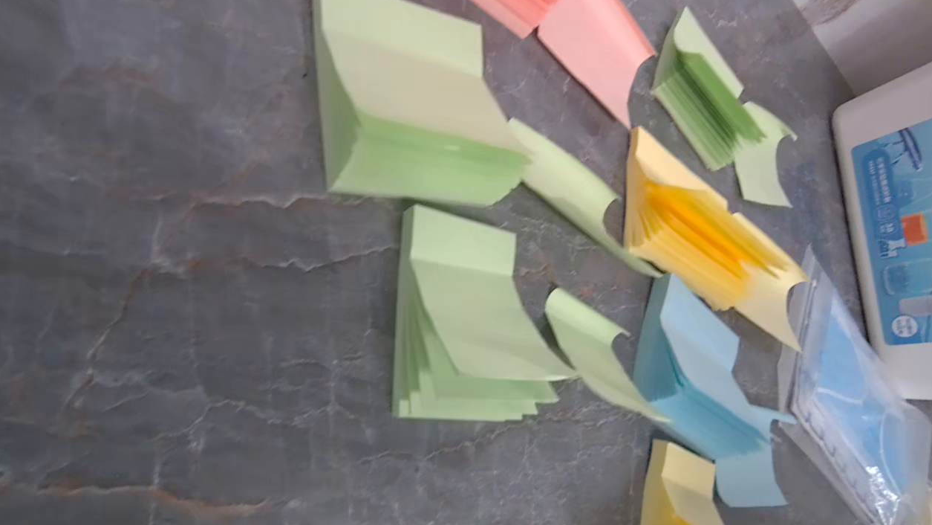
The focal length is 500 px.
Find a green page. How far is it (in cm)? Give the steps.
Position in the image: (585, 331)
Edge pixels: (557, 289), (647, 416)
Size in the image = √((647 − 557)² + (416 − 289)²) = 156 px
Real size ≈ 8.1 cm
Distance from the camera = focal length × real size / size in the image = 500 × 8.1 / 156 = 26.0 cm
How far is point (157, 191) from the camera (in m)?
0.15
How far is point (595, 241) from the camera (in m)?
0.27
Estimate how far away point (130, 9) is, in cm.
15.4
